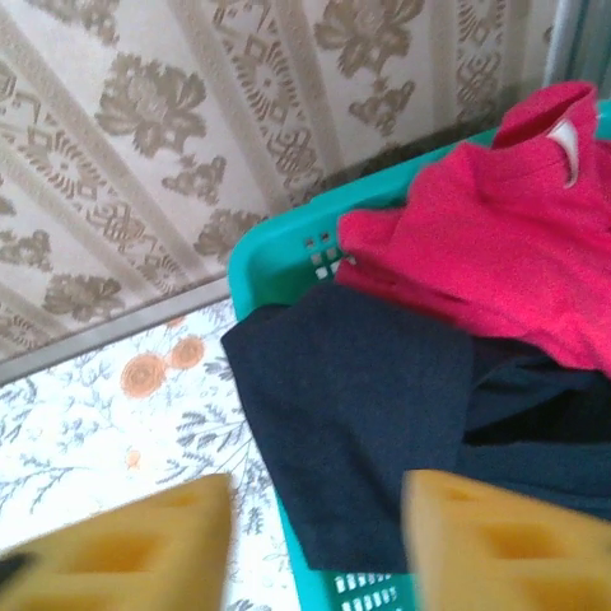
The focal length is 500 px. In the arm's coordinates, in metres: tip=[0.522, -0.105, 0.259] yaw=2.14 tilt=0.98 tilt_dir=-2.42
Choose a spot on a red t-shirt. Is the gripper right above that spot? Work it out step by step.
Red t-shirt: pixel (544, 217)
Going straight down, the gripper lands at: (398, 548)
Gap right in the picture ≈ 0.090 m
Gap up in the picture ≈ 0.146 m
Picture right, in the arm's axes = (cos(yaw), sin(yaw)) = (cos(2.14), sin(2.14)) = (-0.539, 0.842)
Picture up, in the arm's axes = (-sin(yaw), cos(yaw)) = (-0.842, -0.539)
Move = gap right × picture right + gap up × picture up = 0.090 × (-0.539, 0.842) + 0.146 × (-0.842, -0.539) = (-0.171, -0.003) m
New position = tip + move = (0.522, -0.105) + (-0.171, -0.003) = (0.351, -0.108) m
Length of the move = √((-0.171)² + (-0.003)²) = 0.171 m
Lined up (within 0.02 m)? 0.171 ≥ 0.02, so no
